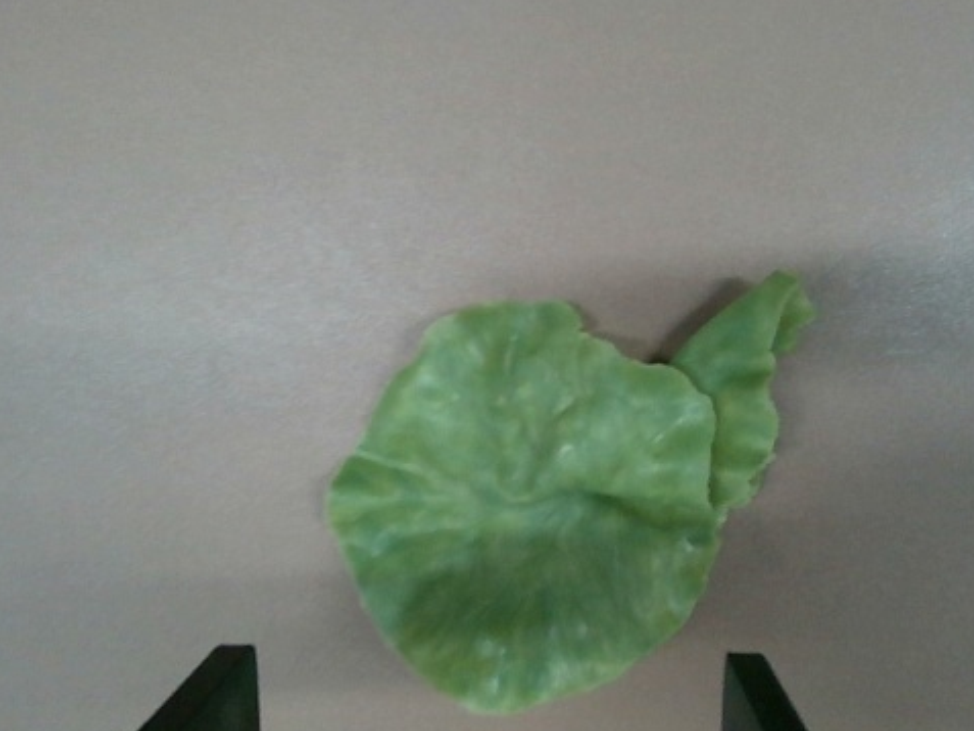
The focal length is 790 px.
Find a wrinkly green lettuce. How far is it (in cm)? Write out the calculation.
Pixel: (538, 489)
Edge pixels: (411, 363), (717, 543)
Size in pixels = √((717 − 411)² + (543 − 363)²) = 355 px
Actual size ≈ 9.8 cm
Distance = focal length × actual size ÷ size in pixels = 790 × 9.8 ÷ 355 = 21.8 cm
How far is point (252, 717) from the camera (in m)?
0.15
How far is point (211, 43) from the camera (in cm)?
21.9
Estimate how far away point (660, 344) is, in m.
0.23
